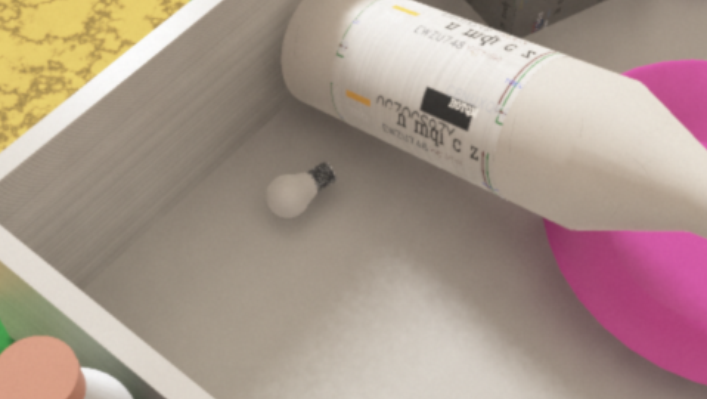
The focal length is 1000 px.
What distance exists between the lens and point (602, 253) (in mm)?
533

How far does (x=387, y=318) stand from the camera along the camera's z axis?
52.9cm

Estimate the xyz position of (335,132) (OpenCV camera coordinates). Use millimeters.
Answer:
(-11, -40, 602)

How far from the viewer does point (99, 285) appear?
0.537m

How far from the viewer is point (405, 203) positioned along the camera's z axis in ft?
1.878

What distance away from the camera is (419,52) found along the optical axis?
0.508m

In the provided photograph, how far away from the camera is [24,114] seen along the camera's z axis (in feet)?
5.413

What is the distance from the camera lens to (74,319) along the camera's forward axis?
1.288 feet

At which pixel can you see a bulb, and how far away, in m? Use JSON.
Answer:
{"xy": [298, 189], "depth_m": 0.550}

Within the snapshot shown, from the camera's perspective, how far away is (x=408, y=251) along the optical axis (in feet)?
1.815

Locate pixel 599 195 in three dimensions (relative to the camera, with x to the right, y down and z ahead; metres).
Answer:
(0.110, -0.001, 0.454)
